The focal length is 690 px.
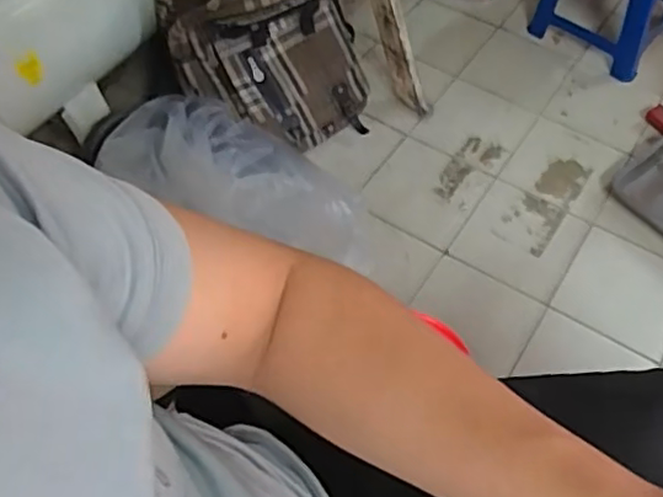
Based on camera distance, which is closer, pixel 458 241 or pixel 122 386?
pixel 122 386

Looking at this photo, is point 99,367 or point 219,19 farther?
point 219,19

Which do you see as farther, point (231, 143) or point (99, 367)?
point (231, 143)

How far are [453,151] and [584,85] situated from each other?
1.135ft

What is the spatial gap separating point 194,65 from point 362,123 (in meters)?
0.310

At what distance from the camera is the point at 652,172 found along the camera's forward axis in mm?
1205

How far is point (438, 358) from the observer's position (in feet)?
1.064

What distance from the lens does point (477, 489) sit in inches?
12.01

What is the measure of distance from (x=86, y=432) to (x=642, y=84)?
53.90 inches

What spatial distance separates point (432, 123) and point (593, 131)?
0.319m

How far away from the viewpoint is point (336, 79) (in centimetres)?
123.1

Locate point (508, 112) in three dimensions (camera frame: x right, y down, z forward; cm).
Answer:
(35.6, -27.3, 133.0)

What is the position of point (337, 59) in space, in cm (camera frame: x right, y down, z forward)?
(1.4, -33.8, 122.7)

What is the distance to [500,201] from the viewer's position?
1.206m

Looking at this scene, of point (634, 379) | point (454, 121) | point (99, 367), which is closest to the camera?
point (99, 367)

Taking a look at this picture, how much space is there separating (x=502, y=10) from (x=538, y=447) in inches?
53.97

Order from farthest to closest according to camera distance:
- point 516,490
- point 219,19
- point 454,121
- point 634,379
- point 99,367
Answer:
point 454,121, point 219,19, point 634,379, point 516,490, point 99,367

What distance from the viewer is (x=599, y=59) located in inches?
53.47

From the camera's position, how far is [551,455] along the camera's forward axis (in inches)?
11.00

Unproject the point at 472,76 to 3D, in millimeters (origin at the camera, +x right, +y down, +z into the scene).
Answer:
(290, -352, 1365)

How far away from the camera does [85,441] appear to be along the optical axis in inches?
9.37

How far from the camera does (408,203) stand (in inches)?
47.72

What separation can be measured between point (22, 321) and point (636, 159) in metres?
1.206
